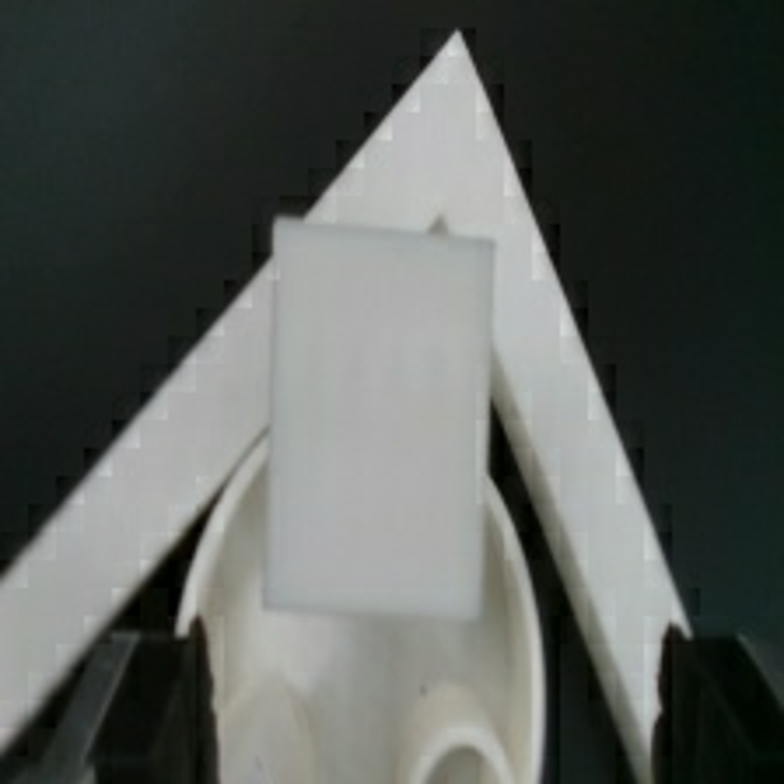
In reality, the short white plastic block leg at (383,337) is 1.3 in wide.
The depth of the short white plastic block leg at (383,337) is 3.5 in.
